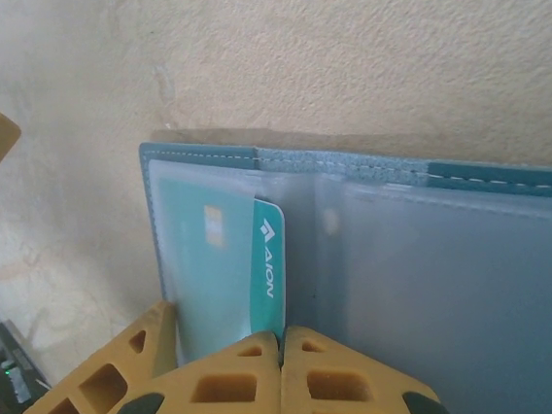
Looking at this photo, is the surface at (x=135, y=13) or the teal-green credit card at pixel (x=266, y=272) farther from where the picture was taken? Measured from the camera, the farther of the surface at (x=135, y=13) and the teal-green credit card at pixel (x=266, y=272) is the surface at (x=135, y=13).
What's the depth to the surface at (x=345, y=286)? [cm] The distance between the lens and the surface at (x=345, y=286) is 8.4 centimetres.
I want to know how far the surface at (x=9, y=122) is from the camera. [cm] Relative to the camera, the surface at (x=9, y=122) sits at a depth of 15.0 centimetres.
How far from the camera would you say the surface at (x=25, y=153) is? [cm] The depth of the surface at (x=25, y=153) is 24.1 centimetres.
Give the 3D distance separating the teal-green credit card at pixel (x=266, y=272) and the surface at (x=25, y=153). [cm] Between the teal-green credit card at pixel (x=266, y=272) and the surface at (x=25, y=153), the distance is 22.2 centimetres.
